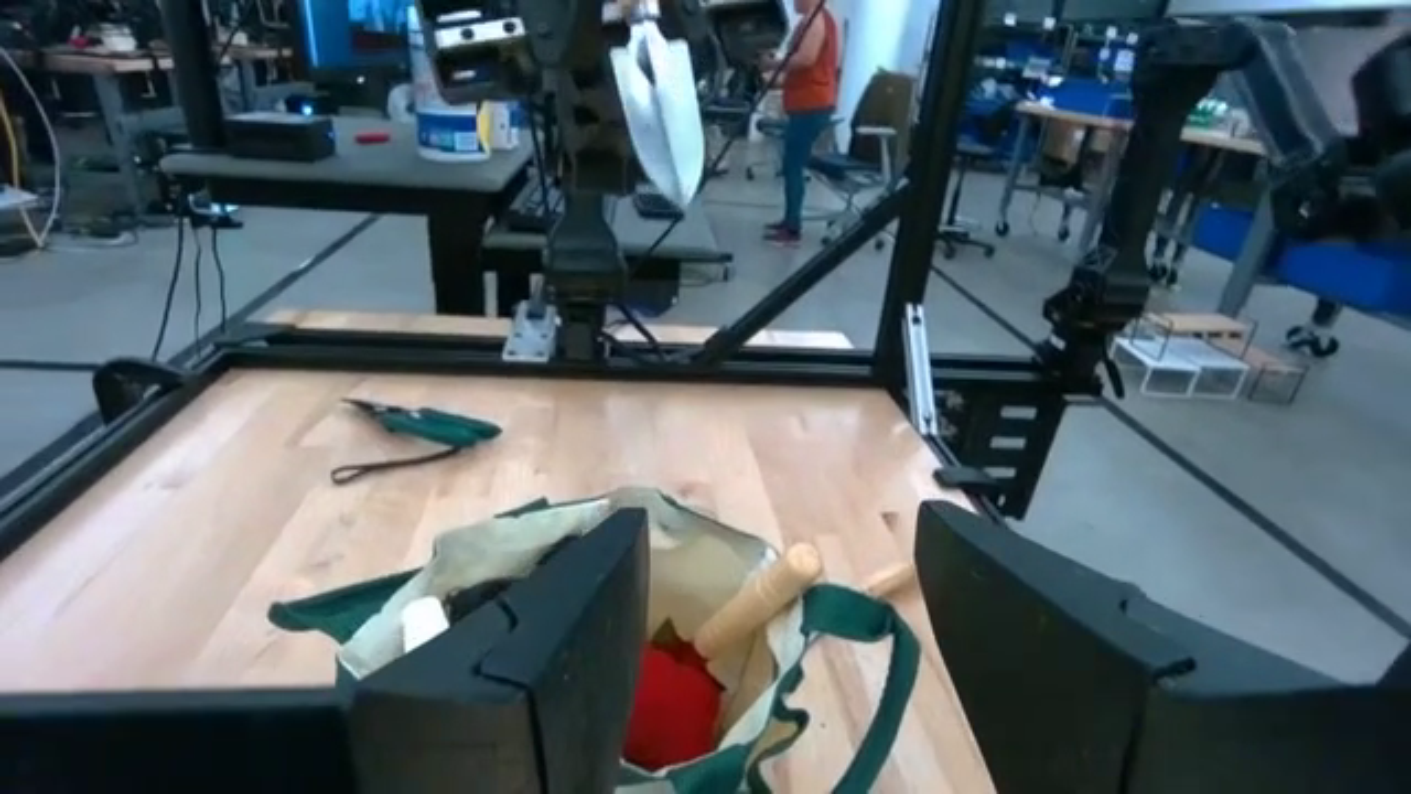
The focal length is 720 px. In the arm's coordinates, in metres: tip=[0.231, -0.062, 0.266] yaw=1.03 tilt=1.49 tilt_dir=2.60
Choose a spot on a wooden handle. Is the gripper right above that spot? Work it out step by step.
Wooden handle: pixel (781, 583)
Spot straight below the gripper: below the picture
Gap right in the picture ≈ 0.031 m
Gap up in the picture ≈ 0.150 m
Picture right, in the arm's axes = (cos(yaw), sin(yaw)) = (cos(1.03), sin(1.03)) = (0.515, 0.857)
Picture up, in the arm's axes = (-sin(yaw), cos(yaw)) = (-0.857, 0.515)
Move = gap right × picture right + gap up × picture up = 0.031 × (0.515, 0.857) + 0.150 × (-0.857, 0.515) = (-0.113, 0.104) m
New position = tip + move = (0.231, -0.062) + (-0.113, 0.104) = (0.118, 0.042) m
Distance to move = √((-0.113)² + 0.104²) = 0.154 m
Lined up (within 0.02 m)? 0.154 ≥ 0.02, so no
